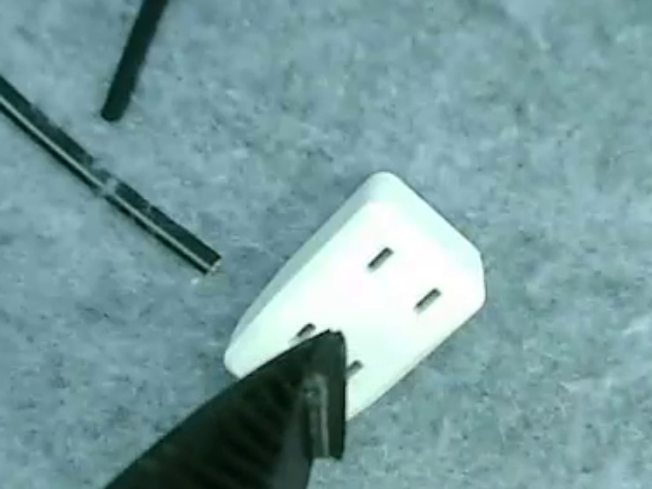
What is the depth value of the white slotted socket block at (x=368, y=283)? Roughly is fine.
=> About 6 in.
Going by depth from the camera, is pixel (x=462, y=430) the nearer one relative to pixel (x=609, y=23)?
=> No.
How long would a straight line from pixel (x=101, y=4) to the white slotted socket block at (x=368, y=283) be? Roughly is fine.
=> About 3 in.
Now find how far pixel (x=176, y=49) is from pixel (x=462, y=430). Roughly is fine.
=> About 4 in.
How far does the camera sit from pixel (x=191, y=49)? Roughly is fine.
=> About 6 in.
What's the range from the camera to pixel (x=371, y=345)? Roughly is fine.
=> About 6 in.
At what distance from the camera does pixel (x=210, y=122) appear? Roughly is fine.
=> About 6 in.
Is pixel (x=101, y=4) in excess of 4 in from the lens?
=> Yes.
